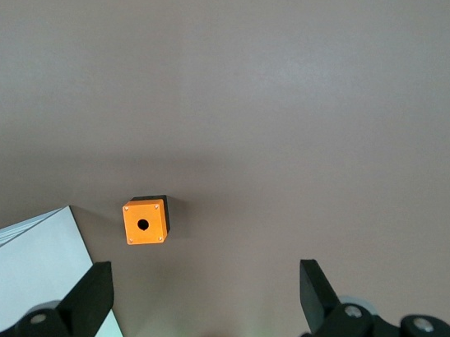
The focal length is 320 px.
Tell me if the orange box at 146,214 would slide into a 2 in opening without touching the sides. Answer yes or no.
No
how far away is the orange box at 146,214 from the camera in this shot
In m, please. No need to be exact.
0.61
